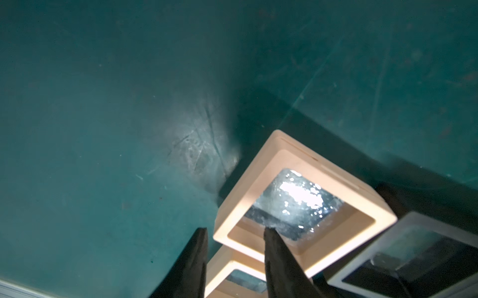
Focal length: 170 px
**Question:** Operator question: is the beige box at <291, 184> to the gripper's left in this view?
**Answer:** nope

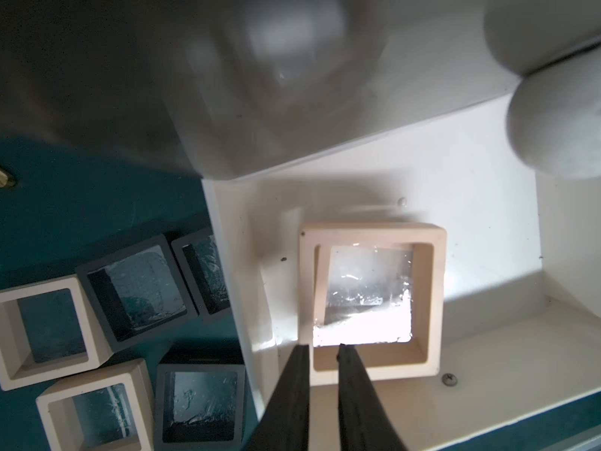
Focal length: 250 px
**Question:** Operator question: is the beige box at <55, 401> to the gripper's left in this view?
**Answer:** yep

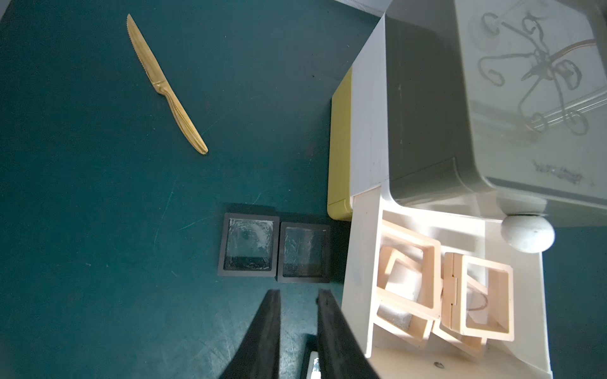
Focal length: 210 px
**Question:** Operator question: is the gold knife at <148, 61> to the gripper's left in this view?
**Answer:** yep

